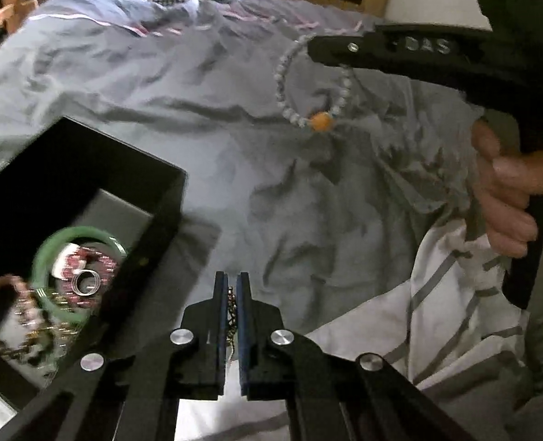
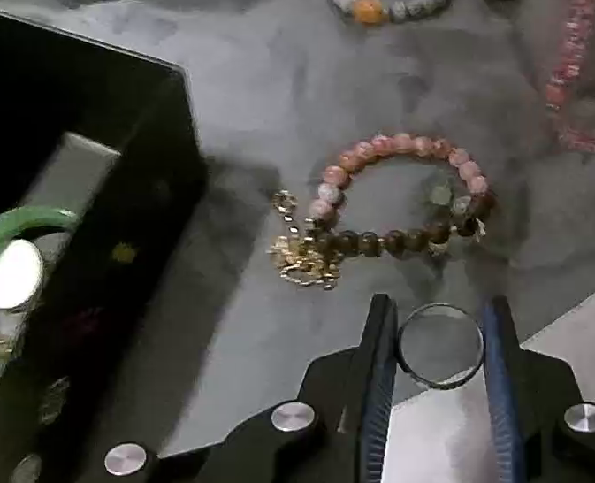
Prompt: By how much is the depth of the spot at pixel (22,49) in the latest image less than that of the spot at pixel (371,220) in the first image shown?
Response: 0.061 m

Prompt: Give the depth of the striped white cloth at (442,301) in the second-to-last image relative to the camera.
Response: 0.207 m

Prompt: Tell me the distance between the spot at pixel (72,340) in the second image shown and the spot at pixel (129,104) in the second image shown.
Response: 0.092 m

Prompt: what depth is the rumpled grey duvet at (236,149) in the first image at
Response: 0.266 m

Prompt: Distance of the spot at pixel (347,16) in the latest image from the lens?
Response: 0.247 m

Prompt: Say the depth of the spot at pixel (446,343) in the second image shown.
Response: 0.109 m

